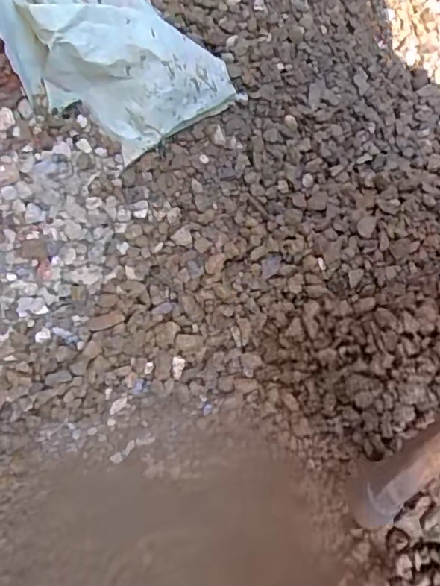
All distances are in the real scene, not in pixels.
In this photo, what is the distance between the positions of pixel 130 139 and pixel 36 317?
0.32m

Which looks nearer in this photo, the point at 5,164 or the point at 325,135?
the point at 5,164

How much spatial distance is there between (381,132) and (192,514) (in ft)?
2.55

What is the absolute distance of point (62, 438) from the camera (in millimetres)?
893

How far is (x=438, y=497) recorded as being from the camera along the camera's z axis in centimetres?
66.7

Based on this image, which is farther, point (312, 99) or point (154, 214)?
point (312, 99)

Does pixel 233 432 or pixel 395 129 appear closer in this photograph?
pixel 233 432

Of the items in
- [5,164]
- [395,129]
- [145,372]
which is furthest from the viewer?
[395,129]

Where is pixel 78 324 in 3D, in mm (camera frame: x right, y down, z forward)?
(-226, 45, 907)

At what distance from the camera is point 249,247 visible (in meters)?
0.92

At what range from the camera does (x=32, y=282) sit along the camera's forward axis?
0.88 meters

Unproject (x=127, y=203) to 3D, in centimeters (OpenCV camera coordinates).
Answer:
(-15.1, -15.0, 88.0)

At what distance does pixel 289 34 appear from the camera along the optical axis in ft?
3.04

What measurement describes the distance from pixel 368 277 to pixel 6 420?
606mm

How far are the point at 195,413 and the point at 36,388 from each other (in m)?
0.25

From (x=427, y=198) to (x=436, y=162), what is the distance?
6.81 inches

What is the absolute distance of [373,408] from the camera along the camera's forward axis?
71.4cm

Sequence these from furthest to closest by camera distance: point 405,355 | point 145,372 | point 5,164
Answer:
point 145,372, point 5,164, point 405,355

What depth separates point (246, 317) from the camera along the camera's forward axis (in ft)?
3.03

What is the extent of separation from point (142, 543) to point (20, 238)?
0.49 m

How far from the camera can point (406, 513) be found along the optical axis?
0.65 m

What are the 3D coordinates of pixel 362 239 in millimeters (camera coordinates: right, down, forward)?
(250, -95, 917)

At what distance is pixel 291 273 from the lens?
915 mm
